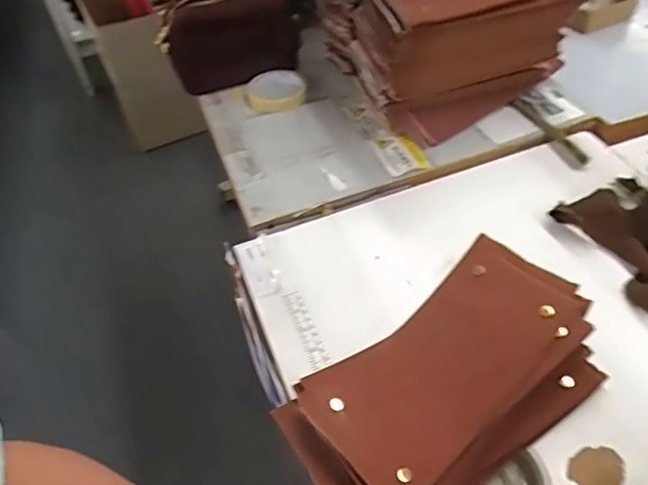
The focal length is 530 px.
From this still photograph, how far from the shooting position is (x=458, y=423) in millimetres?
444

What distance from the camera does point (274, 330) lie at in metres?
0.55

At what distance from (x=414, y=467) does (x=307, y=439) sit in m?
0.09

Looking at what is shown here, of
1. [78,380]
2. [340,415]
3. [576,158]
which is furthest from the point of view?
[78,380]

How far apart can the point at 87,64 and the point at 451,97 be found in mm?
1614

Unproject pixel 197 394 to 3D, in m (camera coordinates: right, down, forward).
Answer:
(-0.371, 0.444, 1.579)

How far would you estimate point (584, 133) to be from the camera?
0.69 meters

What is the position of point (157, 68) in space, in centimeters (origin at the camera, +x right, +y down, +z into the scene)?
(-41.7, -43.6, 133.3)

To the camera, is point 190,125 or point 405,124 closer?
point 405,124

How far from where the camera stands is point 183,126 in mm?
1649

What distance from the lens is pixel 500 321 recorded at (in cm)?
49.3

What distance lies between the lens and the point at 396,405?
457mm

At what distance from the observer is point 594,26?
87.9cm

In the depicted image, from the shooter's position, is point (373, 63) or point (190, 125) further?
point (190, 125)

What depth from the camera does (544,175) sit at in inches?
26.13

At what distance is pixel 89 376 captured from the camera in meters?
1.53

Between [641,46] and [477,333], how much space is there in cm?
67.4

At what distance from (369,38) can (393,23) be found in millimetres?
59

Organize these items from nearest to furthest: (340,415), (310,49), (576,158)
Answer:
1. (340,415)
2. (576,158)
3. (310,49)

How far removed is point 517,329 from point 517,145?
0.32 meters

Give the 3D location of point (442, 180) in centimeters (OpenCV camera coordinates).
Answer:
(15.2, -8.0, 68.1)

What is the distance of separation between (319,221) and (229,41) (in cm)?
33.1

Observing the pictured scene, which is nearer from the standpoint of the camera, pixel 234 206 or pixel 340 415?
pixel 340 415
